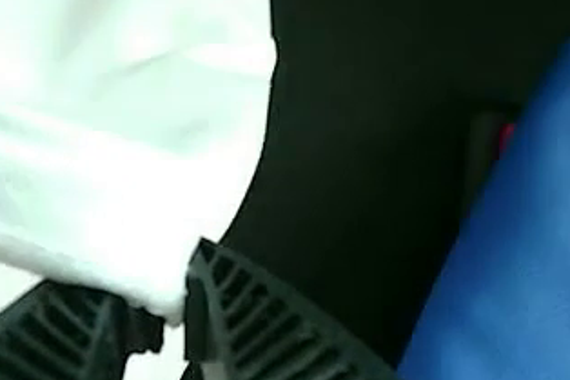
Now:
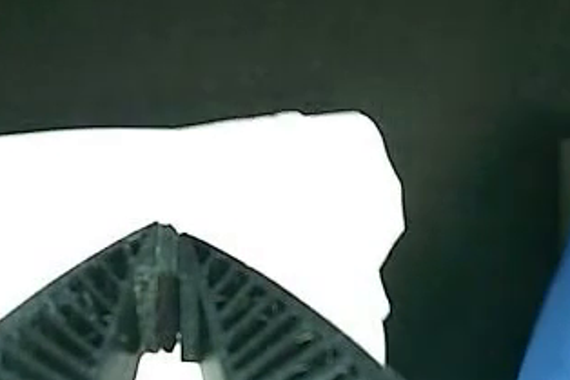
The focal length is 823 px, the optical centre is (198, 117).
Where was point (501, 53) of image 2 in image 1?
[423, 24]
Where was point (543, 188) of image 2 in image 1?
[446, 165]
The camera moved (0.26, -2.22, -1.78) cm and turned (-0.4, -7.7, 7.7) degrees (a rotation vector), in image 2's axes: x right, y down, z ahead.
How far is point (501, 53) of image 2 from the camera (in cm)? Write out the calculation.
In image 1: (423, 24)
Lens distortion: small
Corrected for the turn = (423, 24) rotated by (0.4, 7.7, -7.7) degrees = (531, -25)
Disparity in y = -25 - 53 = -78 px
Pixels from centre = -25 - 117 = -142 px
Depth = (focal length · move down - pixels from centre · move ahead) / disparity = (823 · (-2.22) - (-142) · (-1.78)) / (-78) = (-1827.06 - 252.76) / (-78) = -2079.82 / (-78) = 26.7 cm
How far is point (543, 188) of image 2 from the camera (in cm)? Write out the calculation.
In image 1: (446, 165)
Lens distortion: small
Corrected for the turn = (446, 165) rotated by (0.4, 7.7, -7.7) degrees = (576, 119)
Disparity in y = 119 - 188 = -69 px
Pixels from centre = 119 - 117 = 2 px
Depth = (focal length · move down - pixels from centre · move ahead) / disparity = (823 · (-2.22) - 2 · (-1.78)) / (-69) = (-1827.06 - (-3.56)) / (-69) = -1823.5 / (-69) = 26.4 cm
